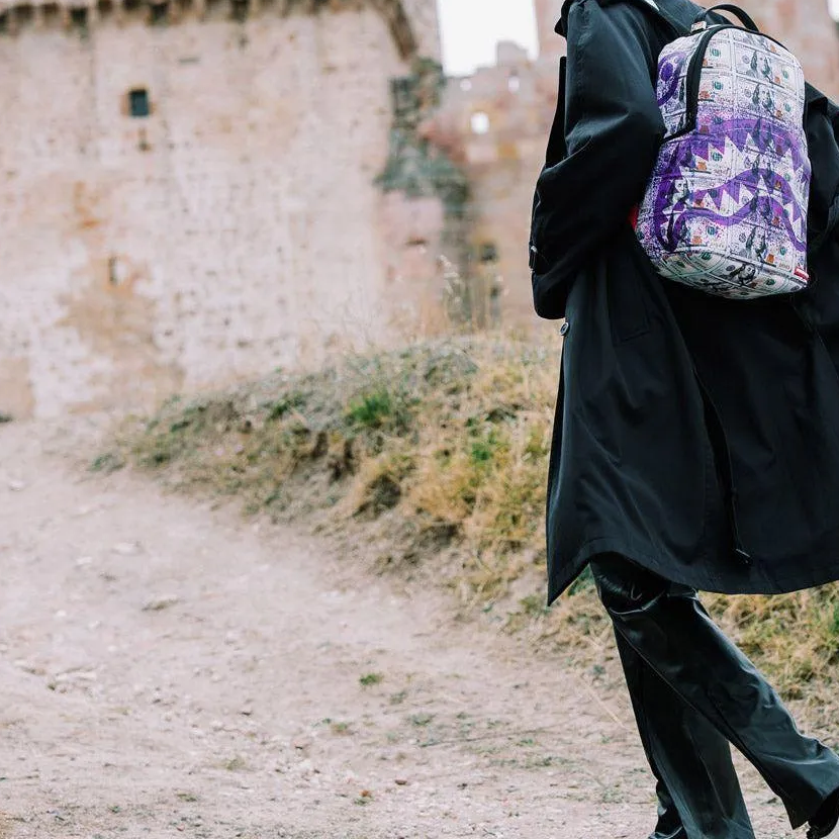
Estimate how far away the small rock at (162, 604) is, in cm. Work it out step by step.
Edge pixels: (142, 609), (178, 599)
Physical span ≈ 18.2 cm
Span in the image = √((178 − 142)² + (609 − 599)²) = 37 px
Focal length ≈ 1400 px
Distance = focal length × physical span ÷ span in the image = 1400 × 18.2 ÷ 37 = 688.6 cm
